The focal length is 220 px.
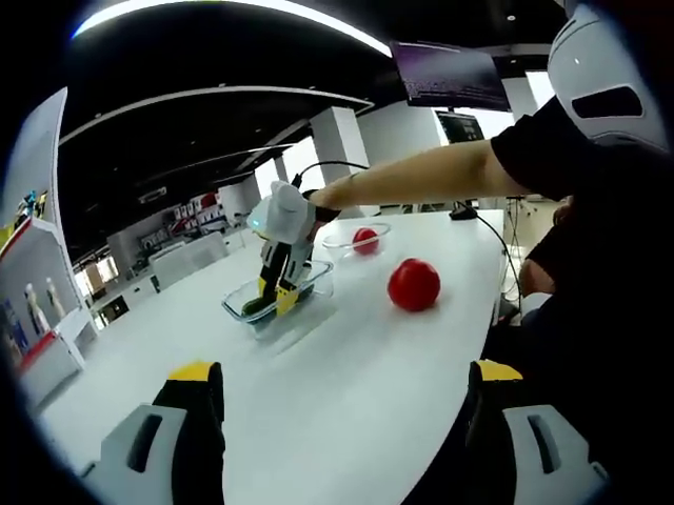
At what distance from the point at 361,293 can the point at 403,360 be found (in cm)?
17.8

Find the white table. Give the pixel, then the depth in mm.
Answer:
(337, 389), 204 mm

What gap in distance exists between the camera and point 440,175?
27.2cm

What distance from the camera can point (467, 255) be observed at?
40.7cm

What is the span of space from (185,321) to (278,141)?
18.387 ft

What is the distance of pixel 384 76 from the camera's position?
3.05 metres

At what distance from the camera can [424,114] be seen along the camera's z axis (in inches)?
145.99

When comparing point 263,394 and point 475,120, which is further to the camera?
point 475,120

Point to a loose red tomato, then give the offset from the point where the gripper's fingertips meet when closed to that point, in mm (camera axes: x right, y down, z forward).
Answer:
(414,284), offset (93, -14, 155)

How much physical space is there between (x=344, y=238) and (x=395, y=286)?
0.50m

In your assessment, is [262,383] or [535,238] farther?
[535,238]

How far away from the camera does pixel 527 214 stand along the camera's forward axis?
262.4 cm

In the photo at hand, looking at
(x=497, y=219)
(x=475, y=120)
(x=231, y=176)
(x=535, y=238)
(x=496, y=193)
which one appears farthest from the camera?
(x=231, y=176)

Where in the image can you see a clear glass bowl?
(339,246)

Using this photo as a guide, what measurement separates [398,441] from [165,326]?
0.61 metres

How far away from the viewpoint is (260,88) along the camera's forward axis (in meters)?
2.32

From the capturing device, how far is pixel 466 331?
227 mm

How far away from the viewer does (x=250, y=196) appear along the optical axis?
619.8cm

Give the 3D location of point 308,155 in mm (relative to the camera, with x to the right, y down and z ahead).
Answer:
(-902, -2497, 5055)

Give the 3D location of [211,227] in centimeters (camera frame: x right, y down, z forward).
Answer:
(-384.5, -82.4, 556.7)
